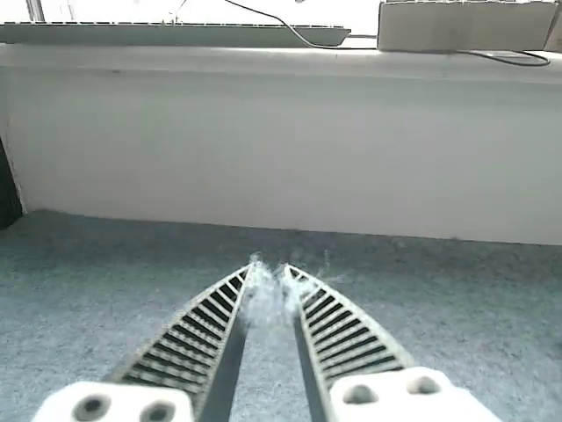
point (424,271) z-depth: 20.9 in
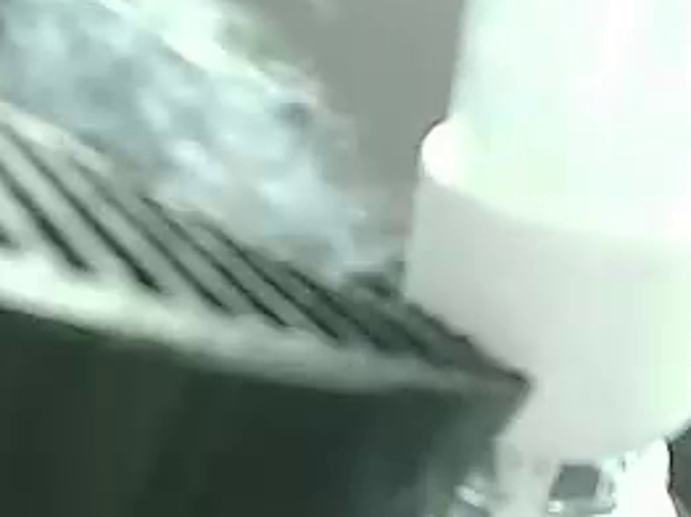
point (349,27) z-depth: 19.6 in
